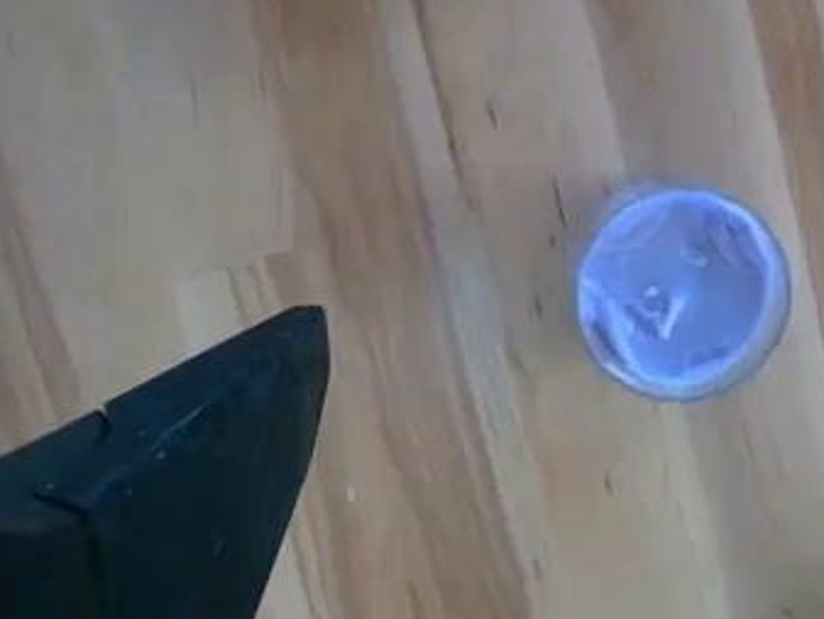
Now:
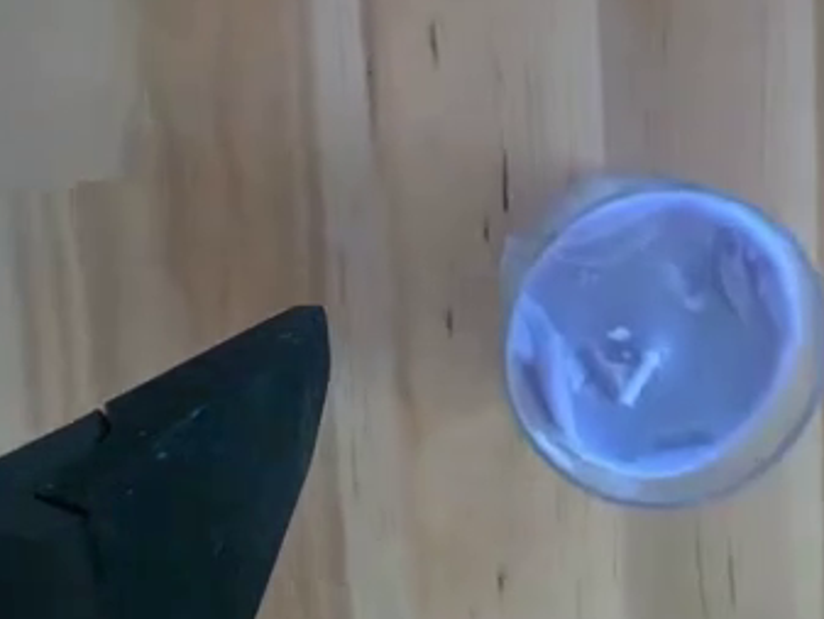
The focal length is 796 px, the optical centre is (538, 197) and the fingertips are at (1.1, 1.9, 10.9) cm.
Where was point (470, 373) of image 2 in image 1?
[560, 341]
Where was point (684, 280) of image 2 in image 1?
[689, 249]
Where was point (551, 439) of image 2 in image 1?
[620, 368]
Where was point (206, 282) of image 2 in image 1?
[367, 310]
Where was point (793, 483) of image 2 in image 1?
[805, 378]
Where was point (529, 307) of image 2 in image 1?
[588, 284]
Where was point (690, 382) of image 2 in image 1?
[707, 314]
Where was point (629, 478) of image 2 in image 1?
[681, 386]
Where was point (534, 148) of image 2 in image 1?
[574, 175]
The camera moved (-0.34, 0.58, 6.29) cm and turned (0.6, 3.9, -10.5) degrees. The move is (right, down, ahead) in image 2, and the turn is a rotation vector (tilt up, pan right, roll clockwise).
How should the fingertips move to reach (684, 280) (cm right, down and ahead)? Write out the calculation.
Same point in image 1: (689, 249)
Lens distortion: small
With the camera's turn undone = (689, 249) rotated by (-0.6, -3.9, 10.5) degrees = (621, 278)
Parallax in x = 621 - 684 = -63 px
Pixels from centre = 621 - 538 = 83 px
Depth = (focal length × move right - pixels from centre × move ahead) / parallax = (796 × (-0.34) - 83 × 6.29) / (-63) = (-270.64 - 522.07) / (-63) = -792.71 / (-63) = 12.6 cm
Right of the camera = (x - centre x) × depth / focal length = (684 - 538) × 12.6 / 796 = 2.3 cm
Down from the camera = (y - centre y) × depth / focal length = (280 - 197) × 12.6 / 796 = 1.3 cm
Offset = (right, down, depth) - fingertips = (2.3, 1.3, 12.6) - (1.1, 1.9, 10.9) = (1.2, -0.6, 1.7) cm
Would the fingertips close on that exact spot? no
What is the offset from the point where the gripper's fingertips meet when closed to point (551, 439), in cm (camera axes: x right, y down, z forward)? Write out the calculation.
Same point in image 1: (620, 368)
Lens distortion: small
With the camera's turn undone = (620, 368) rotated by (-0.6, -3.9, 10.5) degrees = (533, 383)
Parallax in y = 383 - 439 = -56 px
Pixels from centre = 383 - 197 = 186 px
Depth = (focal length × move down - pixels from centre × move ahead) / parallax = (796 × 0.58 - 186 × 6.29) / (-56) = (461.68 - 1169.94) / (-56) = -708.26 / (-56) = 12.6 cm
Right of the camera = (x - centre x) × depth / focal length = (551 - 538) × 12.6 / 796 = 0.2 cm
Down from the camera = (y - centre y) × depth / focal length = (439 - 197) × 12.6 / 796 = 3.8 cm
Offset = (right, down, depth) - fingertips = (0.2, 3.8, 12.6) - (1.1, 1.9, 10.9) = (-0.9, 1.9, 1.7) cm
Would the fingertips close on that exact spot? no
